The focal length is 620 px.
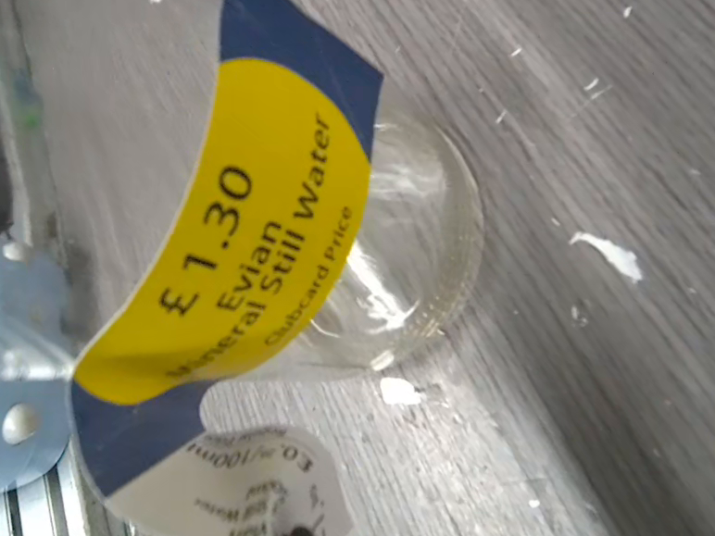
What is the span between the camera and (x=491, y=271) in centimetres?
15.7

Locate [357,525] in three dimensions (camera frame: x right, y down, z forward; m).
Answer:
(-0.002, 0.061, 0.169)

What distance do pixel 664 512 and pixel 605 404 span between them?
20mm

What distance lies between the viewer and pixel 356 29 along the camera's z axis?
0.188m

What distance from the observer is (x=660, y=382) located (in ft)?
0.447

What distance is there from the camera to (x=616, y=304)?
0.142 meters

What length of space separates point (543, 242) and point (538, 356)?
2.4 centimetres

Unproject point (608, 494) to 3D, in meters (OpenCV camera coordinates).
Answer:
(0.050, 0.042, 0.139)

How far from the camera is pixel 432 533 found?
0.158 meters

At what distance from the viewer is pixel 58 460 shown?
0.793ft

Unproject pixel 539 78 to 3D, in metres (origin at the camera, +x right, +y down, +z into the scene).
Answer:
(0.044, -0.044, 0.156)

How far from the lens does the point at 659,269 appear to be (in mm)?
138

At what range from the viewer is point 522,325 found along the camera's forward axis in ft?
0.497

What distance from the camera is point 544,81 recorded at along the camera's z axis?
155 millimetres
